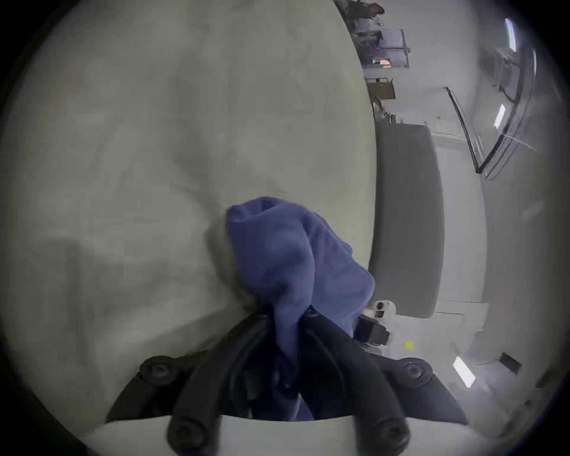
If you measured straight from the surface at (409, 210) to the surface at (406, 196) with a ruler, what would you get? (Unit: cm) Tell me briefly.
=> approx 9.5 cm
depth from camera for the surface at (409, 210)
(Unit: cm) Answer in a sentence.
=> That's 88.5 cm.
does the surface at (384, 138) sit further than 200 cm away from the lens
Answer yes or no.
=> No
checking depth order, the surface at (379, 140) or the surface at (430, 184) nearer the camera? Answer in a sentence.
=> The closer one is the surface at (430, 184).
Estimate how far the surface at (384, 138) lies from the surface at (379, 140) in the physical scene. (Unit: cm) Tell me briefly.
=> Just about 4.4 cm.
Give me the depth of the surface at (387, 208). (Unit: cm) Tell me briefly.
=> Looks like 96.2 cm.
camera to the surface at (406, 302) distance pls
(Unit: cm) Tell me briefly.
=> 75.8 cm, roughly.
